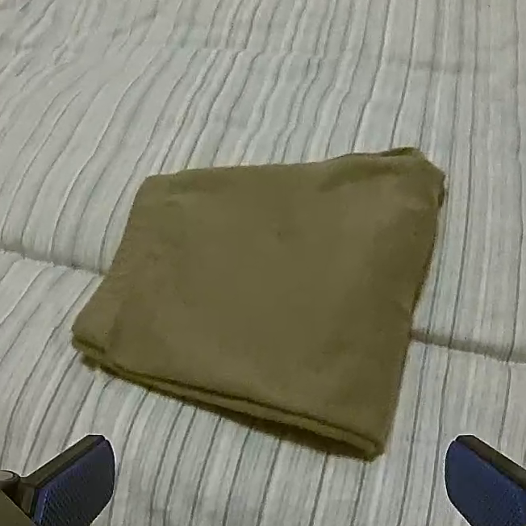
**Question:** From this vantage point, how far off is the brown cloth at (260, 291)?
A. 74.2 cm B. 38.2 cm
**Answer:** B

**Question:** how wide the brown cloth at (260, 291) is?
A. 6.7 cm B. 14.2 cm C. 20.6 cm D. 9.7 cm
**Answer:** C

